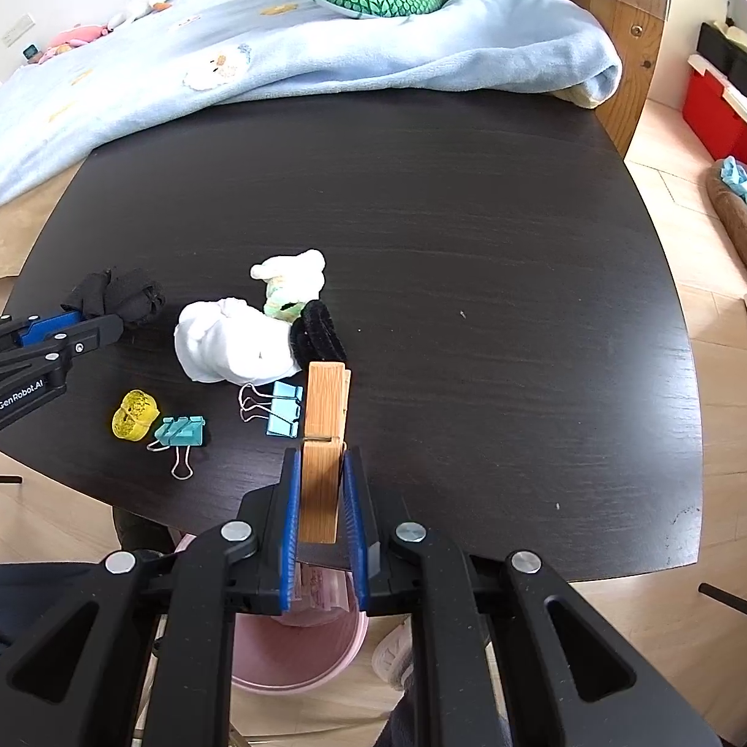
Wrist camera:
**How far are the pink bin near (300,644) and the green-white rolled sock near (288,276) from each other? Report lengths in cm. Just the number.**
45.7

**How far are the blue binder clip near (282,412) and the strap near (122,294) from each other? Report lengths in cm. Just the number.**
12.2

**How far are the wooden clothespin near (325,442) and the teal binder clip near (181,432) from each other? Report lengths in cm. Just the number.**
10.4

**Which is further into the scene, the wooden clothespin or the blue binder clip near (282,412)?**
blue binder clip

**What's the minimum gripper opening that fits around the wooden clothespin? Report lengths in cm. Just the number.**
1.3

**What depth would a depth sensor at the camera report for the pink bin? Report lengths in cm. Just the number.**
39.4

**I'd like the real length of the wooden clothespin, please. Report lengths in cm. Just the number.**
6.1

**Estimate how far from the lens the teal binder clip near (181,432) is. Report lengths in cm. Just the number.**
19.1

